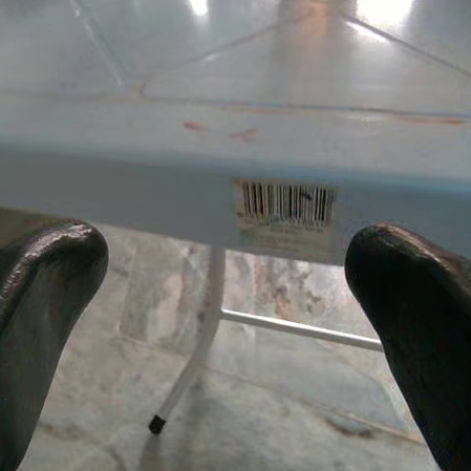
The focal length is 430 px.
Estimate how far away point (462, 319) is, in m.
0.07
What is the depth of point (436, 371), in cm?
7.2
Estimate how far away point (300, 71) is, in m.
0.17
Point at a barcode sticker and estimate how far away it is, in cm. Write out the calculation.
Location: (281, 216)
Opposite edges: (237, 214), (333, 222)
Span in pixels = sqrt((333 - 237)^2 + (222 - 214)^2) = 96 px
Physical span ≈ 3.1 cm
Distance from the camera = focal length * physical span / span in pixels = 430 * 3.1 / 96 = 13.9 cm
